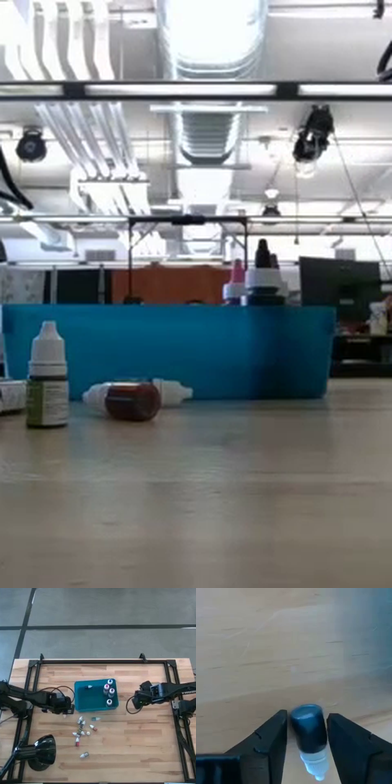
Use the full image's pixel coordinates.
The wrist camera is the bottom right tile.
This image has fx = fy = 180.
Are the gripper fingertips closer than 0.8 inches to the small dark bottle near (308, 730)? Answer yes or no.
yes
